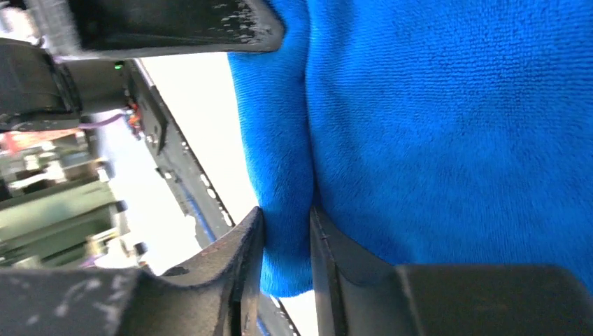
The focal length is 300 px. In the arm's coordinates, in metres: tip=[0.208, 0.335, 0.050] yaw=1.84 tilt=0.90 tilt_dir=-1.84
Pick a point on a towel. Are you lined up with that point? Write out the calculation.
Towel: pixel (417, 101)
Going straight down, the gripper lands at: (288, 211)
Error right in the picture ≈ 0.042 m
Error up in the picture ≈ 0.058 m
Picture right, in the arm's axes = (cos(yaw), sin(yaw)) = (cos(1.84), sin(1.84)) = (-0.266, 0.964)
Picture up, in the arm's axes = (-sin(yaw), cos(yaw)) = (-0.964, -0.266)
Move = error right · picture right + error up · picture up = 0.042 · (-0.266, 0.964) + 0.058 · (-0.964, -0.266) = (-0.067, 0.025) m
Goal = tip + move = (0.208, 0.335) + (-0.067, 0.025) = (0.141, 0.360) m
Length of the move = √((-0.067)² + 0.025²) = 0.072 m
Lined up (within 0.02 m)? 0.072 ≥ 0.02, so no
